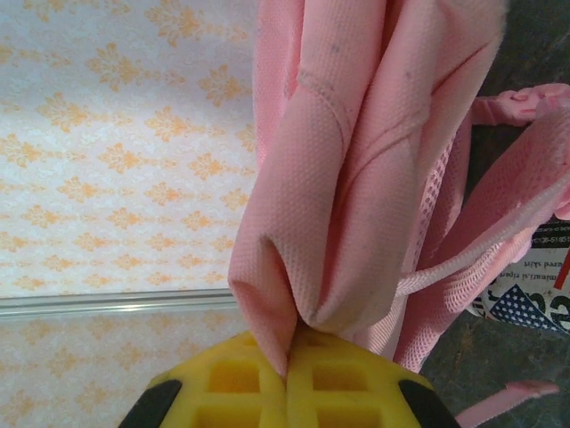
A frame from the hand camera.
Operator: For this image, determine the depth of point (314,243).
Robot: about 68 millimetres
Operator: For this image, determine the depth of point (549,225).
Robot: about 190 millimetres
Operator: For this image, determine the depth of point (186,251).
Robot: about 721 millimetres
